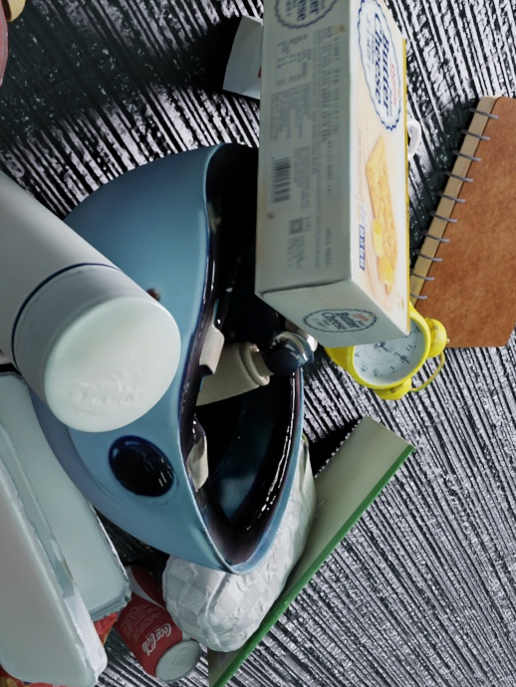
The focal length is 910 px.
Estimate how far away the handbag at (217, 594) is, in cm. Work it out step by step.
Endpoints: (172, 619), (315, 492)
True size ≈ 15.2 cm
Size in the image = √((315 - 172)² + (619 - 492)²) = 191 px
Depth = focal length × true size / size in the image = 910 × 15.2 / 191 = 72.4 cm
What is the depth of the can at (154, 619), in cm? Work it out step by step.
Endpoints: (127, 568), (194, 669)
True size ≈ 10.1 cm
Size in the image = √((194 - 127)² + (669 - 568)²) = 121 px
Depth = focal length × true size / size in the image = 910 × 10.1 / 121 = 76.0 cm
